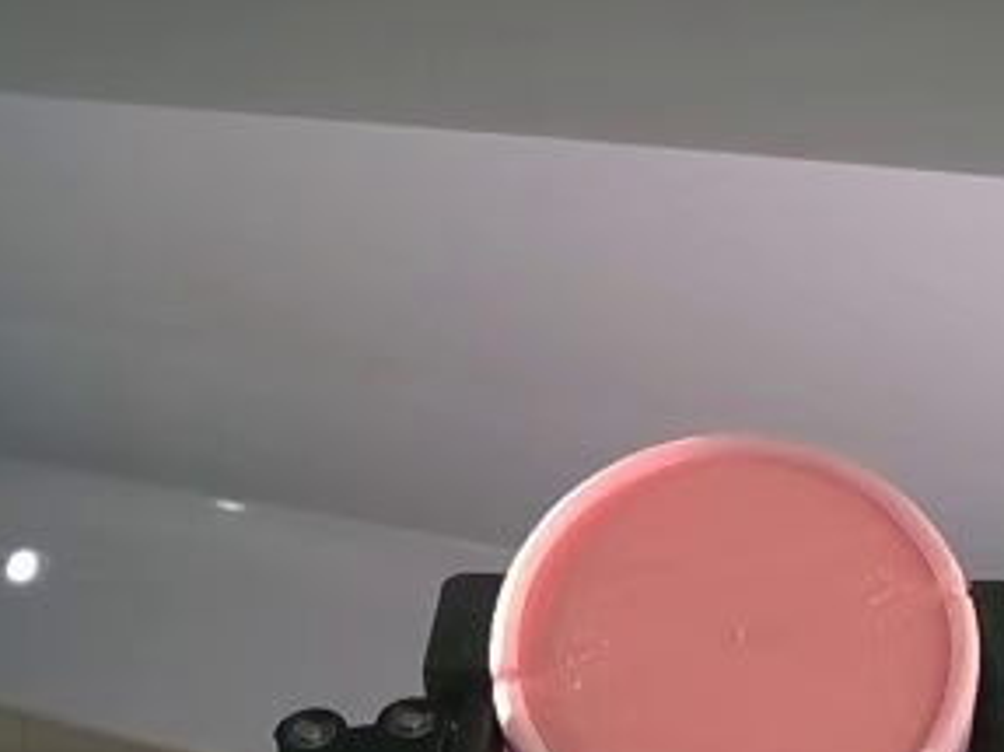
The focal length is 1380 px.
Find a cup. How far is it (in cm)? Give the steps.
Location: (725, 648)
Endpoints: (491, 675), (977, 675)
Size in pixels = 977 - 491 = 486 px
True size ≈ 5.3 cm
Distance = focal length · true size / size in pixels = 1380 · 5.3 / 486 = 15.0 cm
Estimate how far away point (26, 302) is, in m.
1.02
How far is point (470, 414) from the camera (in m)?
0.99
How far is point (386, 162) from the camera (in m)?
0.77
